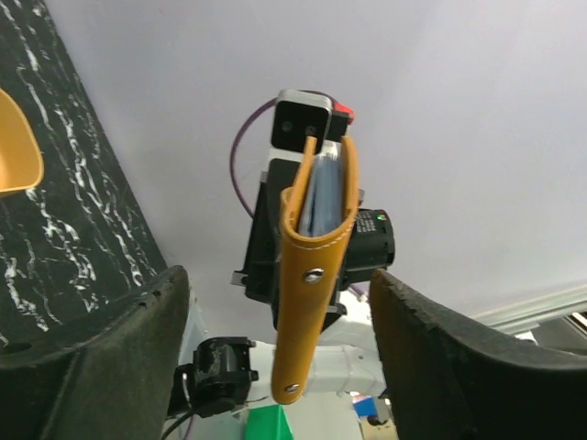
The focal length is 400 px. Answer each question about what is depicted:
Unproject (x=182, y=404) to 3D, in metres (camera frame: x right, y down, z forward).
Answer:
(-0.143, 0.236, 0.497)

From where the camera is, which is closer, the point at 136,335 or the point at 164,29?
the point at 136,335

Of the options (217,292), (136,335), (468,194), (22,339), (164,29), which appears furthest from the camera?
(217,292)

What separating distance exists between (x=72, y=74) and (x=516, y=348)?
0.69 m

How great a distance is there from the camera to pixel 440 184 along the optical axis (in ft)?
2.42

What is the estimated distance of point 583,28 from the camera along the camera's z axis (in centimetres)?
63.1

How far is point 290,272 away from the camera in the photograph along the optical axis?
13.0cm

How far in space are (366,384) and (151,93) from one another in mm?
568

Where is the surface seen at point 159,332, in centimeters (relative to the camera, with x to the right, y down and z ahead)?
(-3.6, 3.0, 10.5)

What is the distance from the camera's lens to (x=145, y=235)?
680 mm

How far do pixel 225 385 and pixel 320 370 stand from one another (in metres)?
0.12

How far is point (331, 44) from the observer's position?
2.127ft

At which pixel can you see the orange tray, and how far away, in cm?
(5, 137), 37.9 cm

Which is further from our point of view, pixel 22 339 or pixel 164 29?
pixel 164 29

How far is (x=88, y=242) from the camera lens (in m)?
0.50

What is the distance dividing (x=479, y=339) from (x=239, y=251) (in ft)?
2.34

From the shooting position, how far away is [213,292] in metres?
0.81

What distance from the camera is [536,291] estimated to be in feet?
2.76
